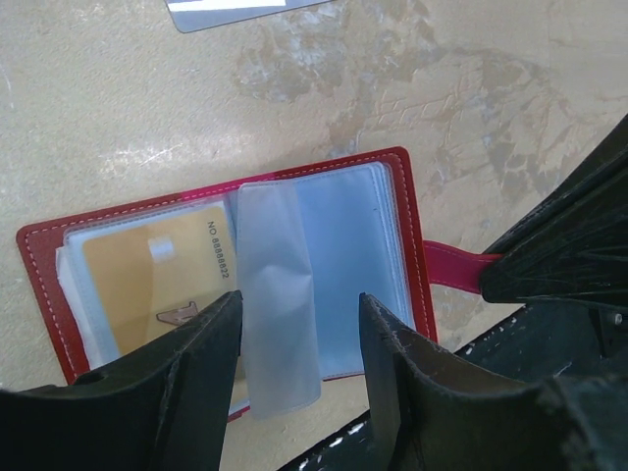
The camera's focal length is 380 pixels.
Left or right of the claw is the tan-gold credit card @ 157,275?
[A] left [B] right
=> [A] left
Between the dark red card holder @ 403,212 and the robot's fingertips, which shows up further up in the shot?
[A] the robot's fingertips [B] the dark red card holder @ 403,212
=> [B] the dark red card holder @ 403,212
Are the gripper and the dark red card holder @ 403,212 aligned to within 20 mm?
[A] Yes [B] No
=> [B] No
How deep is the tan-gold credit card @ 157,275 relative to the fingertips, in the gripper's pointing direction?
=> 0.010 m
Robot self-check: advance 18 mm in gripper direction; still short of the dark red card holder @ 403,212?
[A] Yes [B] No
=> [A] Yes
